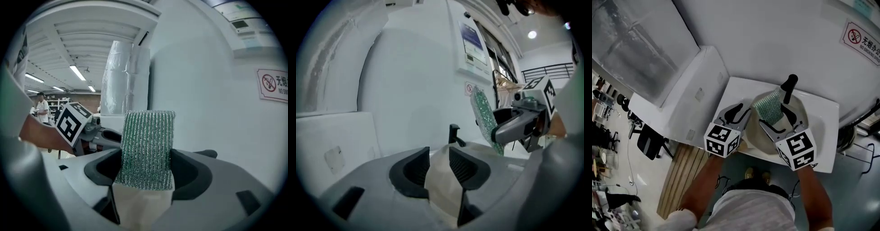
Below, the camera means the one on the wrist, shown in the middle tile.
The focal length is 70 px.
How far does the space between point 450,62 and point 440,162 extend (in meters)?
0.612

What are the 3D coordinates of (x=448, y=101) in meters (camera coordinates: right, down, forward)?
(0.051, -0.084, 0.428)

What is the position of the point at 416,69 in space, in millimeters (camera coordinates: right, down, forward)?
(-138, -265, 345)

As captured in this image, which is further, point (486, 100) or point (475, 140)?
point (475, 140)

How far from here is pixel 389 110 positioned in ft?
0.982

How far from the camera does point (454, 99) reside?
44.4 centimetres

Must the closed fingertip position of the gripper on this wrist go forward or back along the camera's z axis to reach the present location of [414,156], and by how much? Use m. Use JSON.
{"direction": "back", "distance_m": 0.047}

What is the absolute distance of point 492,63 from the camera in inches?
48.23

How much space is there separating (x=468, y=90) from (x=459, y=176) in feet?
1.753

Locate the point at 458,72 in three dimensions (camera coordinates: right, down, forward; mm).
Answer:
(141, -314, 452)

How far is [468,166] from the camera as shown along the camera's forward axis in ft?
0.185

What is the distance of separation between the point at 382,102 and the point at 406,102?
0.126 metres

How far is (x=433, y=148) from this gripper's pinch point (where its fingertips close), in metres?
0.326

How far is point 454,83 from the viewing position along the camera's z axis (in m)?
0.441

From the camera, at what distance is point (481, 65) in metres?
0.484

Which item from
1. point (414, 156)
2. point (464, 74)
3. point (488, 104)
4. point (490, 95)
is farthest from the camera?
point (490, 95)

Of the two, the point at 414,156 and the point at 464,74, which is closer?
the point at 414,156

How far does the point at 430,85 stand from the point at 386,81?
0.249 meters

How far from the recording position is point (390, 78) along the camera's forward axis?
0.290 metres

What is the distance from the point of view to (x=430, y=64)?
1.221 feet

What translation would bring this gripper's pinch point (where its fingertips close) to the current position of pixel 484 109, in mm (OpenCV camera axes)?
(57, -60, -20)

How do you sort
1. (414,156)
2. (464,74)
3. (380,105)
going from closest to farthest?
(414,156), (380,105), (464,74)

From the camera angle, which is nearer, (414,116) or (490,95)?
(414,116)

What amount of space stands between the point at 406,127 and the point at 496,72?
2075 mm

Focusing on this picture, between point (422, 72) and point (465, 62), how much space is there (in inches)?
13.09

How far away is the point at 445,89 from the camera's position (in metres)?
0.419

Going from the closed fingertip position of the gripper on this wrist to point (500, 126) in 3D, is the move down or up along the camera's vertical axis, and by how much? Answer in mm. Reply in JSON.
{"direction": "up", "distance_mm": 36}
